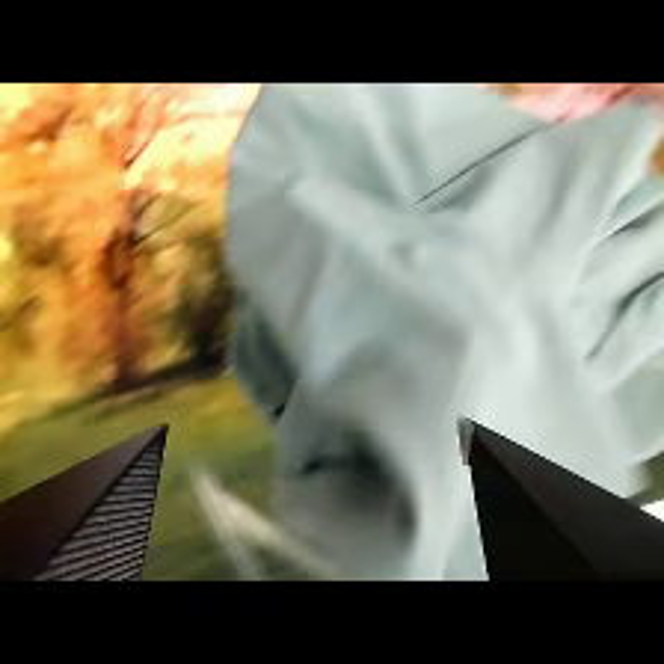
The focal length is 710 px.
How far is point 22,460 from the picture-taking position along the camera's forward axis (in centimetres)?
31.9

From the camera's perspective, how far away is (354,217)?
0.327m

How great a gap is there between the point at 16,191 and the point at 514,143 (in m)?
0.239

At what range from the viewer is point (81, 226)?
0.303 meters

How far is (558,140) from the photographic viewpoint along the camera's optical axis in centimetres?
35.3

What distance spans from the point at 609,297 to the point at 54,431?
30.1cm

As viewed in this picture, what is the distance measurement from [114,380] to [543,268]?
211mm

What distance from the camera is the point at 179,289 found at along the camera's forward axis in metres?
0.326

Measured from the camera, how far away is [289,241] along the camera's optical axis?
1.059 feet

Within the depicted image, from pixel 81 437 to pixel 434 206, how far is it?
202 millimetres

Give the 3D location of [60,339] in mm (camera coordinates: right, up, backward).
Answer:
(-109, 1, -311)

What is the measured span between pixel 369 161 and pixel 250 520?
19.2 centimetres

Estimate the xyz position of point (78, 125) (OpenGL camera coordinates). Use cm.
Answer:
(-9.5, 8.9, -29.2)

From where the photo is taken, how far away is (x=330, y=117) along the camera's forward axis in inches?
13.03

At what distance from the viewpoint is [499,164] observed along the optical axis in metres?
0.353

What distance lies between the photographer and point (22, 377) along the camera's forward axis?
309 mm

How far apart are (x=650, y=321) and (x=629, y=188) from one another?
0.094m

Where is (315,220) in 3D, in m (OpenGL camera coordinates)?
(0.003, 0.055, -0.322)
